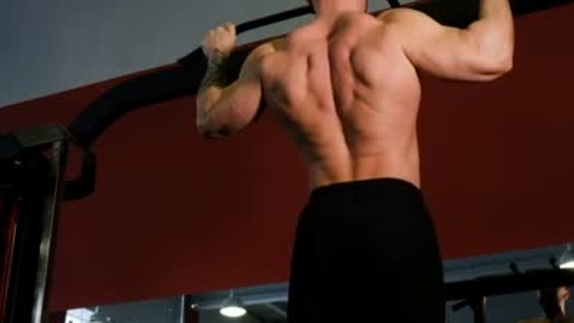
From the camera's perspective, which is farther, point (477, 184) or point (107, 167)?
point (107, 167)

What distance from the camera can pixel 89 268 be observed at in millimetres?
3708

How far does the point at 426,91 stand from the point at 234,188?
0.89 meters

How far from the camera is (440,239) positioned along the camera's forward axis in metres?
3.03

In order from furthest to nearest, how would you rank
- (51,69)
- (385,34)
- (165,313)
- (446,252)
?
(51,69) > (165,313) > (446,252) > (385,34)

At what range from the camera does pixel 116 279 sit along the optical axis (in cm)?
363

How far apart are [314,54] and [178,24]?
6.92 feet

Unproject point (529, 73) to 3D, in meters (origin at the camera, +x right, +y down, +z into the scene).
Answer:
(0.89, -0.32, 3.10)

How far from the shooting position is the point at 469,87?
319cm

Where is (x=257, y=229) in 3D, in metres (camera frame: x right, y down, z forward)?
(-0.12, 0.28, 3.38)

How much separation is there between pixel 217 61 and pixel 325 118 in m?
0.58

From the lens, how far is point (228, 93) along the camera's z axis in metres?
2.14

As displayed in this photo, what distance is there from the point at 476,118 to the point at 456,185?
272mm

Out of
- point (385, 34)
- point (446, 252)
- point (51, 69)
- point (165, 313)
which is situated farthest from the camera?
point (51, 69)

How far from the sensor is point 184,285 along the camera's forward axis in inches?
137

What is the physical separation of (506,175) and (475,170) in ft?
0.39

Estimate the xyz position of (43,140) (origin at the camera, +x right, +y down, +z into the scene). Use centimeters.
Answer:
(-78, -7, 267)

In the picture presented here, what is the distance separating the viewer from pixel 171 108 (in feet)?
12.7

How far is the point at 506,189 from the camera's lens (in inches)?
117

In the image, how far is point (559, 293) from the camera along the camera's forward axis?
275 cm

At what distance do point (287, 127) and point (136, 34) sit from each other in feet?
7.48

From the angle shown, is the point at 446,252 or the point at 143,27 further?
the point at 143,27

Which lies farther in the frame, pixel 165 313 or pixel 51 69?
pixel 51 69
